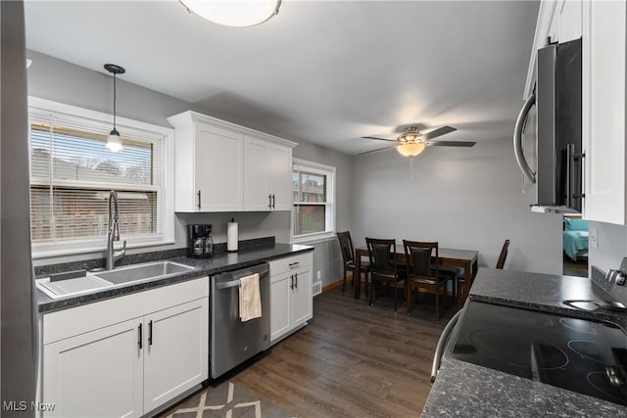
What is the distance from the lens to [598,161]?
56 centimetres

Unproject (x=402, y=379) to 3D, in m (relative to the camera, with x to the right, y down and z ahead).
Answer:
(0.73, 1.40, 2.34)

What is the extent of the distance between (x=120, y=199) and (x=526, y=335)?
280cm

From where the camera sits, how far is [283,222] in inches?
157

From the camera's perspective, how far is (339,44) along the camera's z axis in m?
1.79

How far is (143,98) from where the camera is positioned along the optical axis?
2.43 metres

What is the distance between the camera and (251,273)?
96.8 inches

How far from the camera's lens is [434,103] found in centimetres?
276

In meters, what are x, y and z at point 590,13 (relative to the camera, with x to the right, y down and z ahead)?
(0.61, -0.43, 0.62)

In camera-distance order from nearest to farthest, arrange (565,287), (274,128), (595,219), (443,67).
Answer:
(595,219), (565,287), (443,67), (274,128)

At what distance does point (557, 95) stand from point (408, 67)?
1.58 meters

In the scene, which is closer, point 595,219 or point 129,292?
point 595,219

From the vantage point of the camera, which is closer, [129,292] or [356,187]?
[129,292]

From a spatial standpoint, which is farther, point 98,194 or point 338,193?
point 338,193

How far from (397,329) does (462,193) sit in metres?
2.56

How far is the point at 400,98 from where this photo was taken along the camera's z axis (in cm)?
265

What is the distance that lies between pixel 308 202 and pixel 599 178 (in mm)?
4103

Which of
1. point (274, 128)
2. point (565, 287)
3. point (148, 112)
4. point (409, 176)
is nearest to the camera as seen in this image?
point (565, 287)

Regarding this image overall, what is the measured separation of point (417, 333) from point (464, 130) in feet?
8.70

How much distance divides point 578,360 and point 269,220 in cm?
319

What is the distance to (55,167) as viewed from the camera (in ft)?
6.54

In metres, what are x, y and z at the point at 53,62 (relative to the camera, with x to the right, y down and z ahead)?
(-1.78, -1.00, 1.94)

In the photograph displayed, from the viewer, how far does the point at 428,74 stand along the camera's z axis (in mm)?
2180
